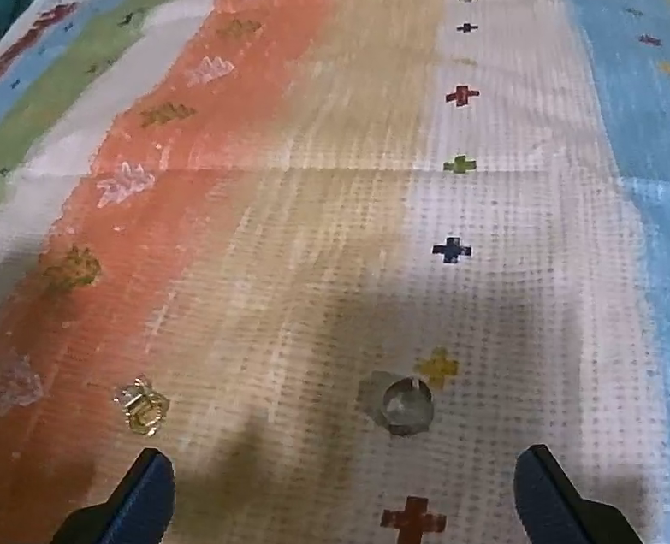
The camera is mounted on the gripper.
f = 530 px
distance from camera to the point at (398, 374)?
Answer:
0.187 meters.
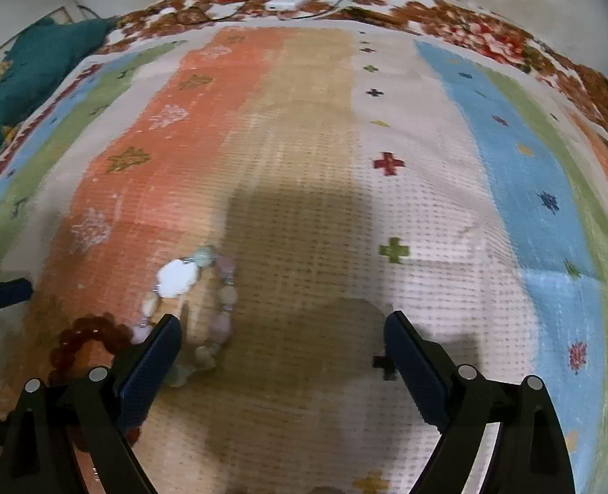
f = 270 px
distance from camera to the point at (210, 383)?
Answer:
0.100 meters.
